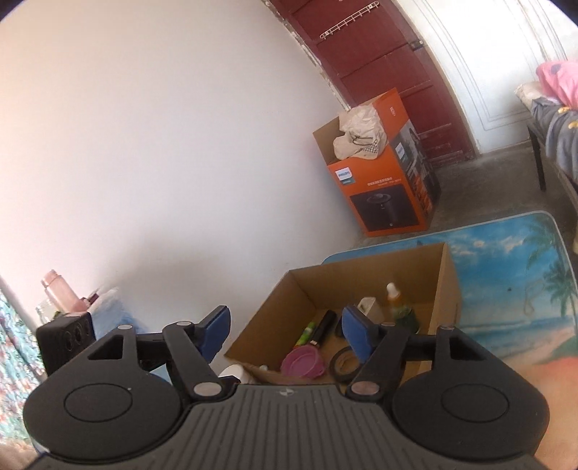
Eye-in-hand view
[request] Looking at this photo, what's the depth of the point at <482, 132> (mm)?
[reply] 1365 mm
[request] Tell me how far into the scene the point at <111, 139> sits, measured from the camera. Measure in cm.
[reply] 80.7 cm
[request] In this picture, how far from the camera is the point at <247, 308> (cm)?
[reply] 110.8 cm
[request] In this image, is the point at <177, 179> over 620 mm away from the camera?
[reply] Yes
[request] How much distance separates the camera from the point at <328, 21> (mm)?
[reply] 1430 mm
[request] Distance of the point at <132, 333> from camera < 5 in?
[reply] Yes
